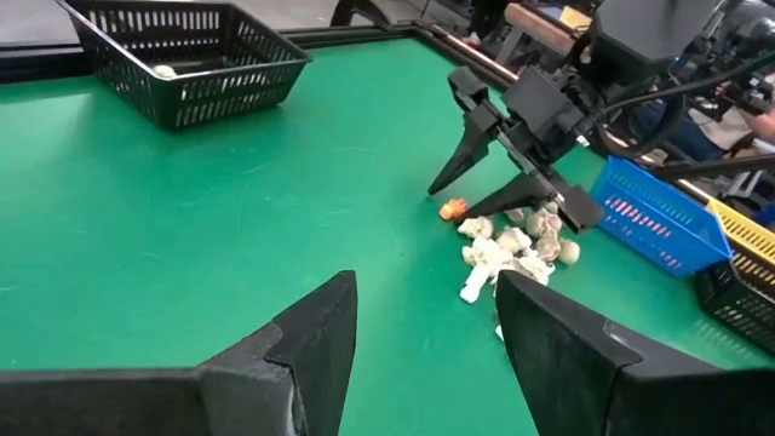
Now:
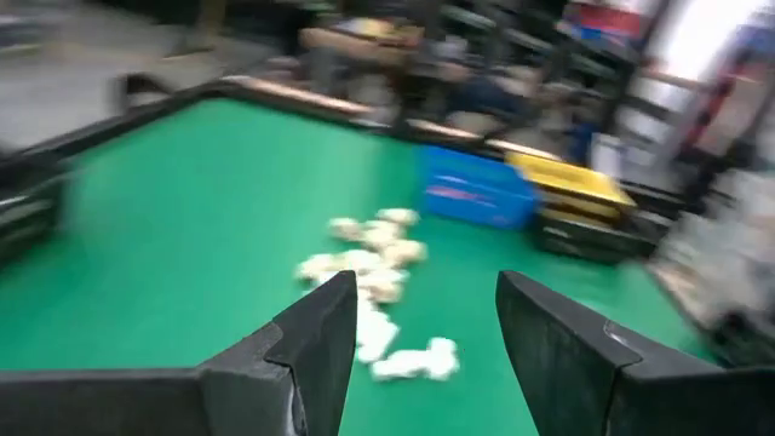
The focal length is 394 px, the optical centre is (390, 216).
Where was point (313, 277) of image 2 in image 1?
[467, 233]
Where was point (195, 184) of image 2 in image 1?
[383, 109]
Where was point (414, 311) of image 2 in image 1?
hidden
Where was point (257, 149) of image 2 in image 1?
[440, 98]
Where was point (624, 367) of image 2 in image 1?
on the gripper
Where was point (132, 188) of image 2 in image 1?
[334, 93]
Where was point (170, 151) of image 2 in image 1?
[368, 73]
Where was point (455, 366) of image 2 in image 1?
hidden
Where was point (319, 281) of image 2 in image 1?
[472, 238]
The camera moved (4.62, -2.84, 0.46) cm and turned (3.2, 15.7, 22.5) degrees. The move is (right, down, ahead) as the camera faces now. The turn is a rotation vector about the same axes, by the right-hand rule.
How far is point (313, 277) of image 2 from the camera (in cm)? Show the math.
Match in image 1: (467, 233)
Lens distortion: small
With the camera's turn undone = (467, 233) rotated by (-3.2, -15.7, -22.5) degrees = (366, 245)
Disparity in x = 366 - 313 = 53 px
Pixels from centre = 366 - 390 = -24 px
Depth = (focal length · move right - pixels from centre · move ahead) / disparity = (394 · 4.62 - (-24) · 0.46) / 53 = (1820.28 - (-11.04)) / 53 = 1831.32 / 53 = 34.6 cm
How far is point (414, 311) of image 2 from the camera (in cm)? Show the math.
Match in image 1: hidden, so can't triangulate
Estimated depth ≈ 34.2 cm
